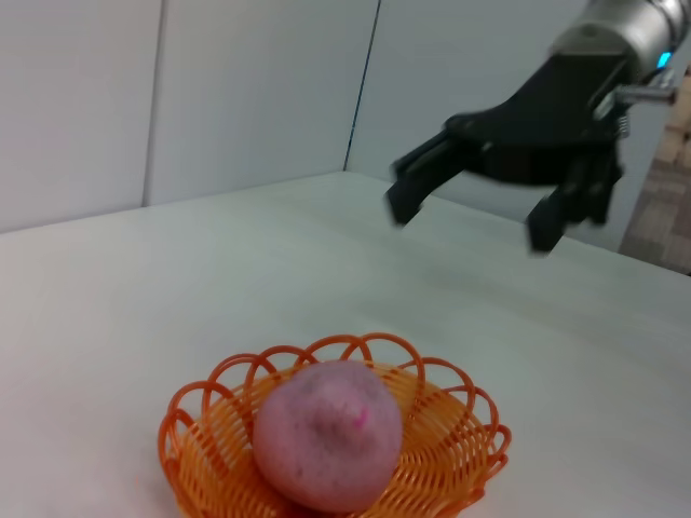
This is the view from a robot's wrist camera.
what is distance of pixel column 332, row 136 to the camera
In mm, please. Answer: 809 mm.
camera to the peach at column 326, row 435 longer than camera to the basket at column 454, row 459? (Y/N) Answer: N.
Could you tell me how far apart pixel column 351, row 173 and pixel column 348, row 340 really are? In mm, please. Answer: 546 mm.
Of pixel column 274, row 195 and pixel column 342, row 249, which is a longer way from the camera? Answer: Pixel column 274, row 195.
Pixel column 351, row 173: how much farther than pixel column 257, row 180? In mm, please. Answer: 153 mm.
